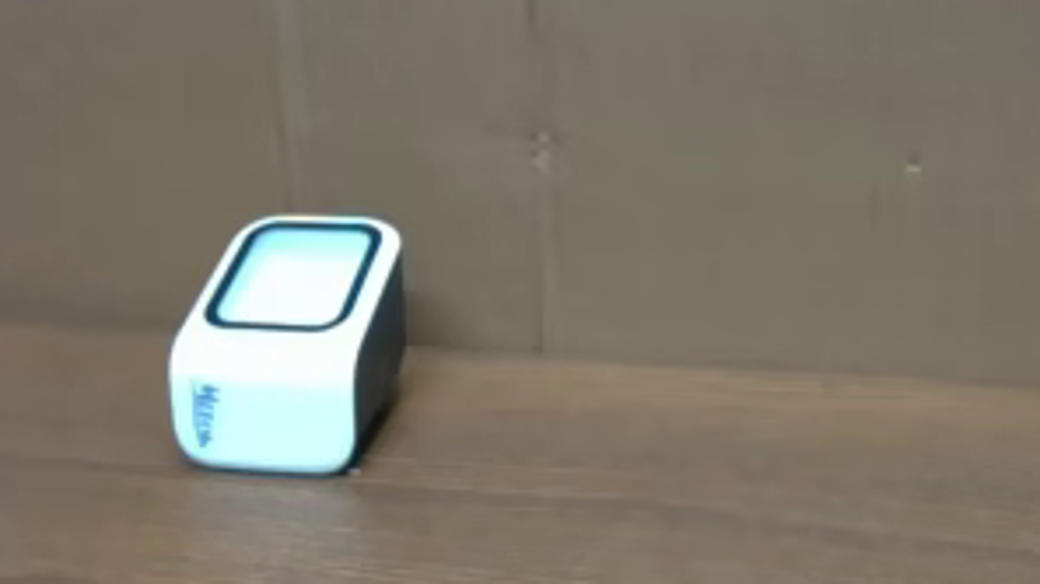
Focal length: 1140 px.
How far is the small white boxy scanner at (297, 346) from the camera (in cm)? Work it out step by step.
Actual span ~ 11.1 cm
Endpoints: (173, 346), (404, 346)
Apparent span = 404 - 173 = 231 px
Depth = focal length * actual span / apparent span = 1140 * 11.1 / 231 = 54.8 cm
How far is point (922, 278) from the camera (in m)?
0.59
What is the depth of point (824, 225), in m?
0.59
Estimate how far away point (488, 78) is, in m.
0.60
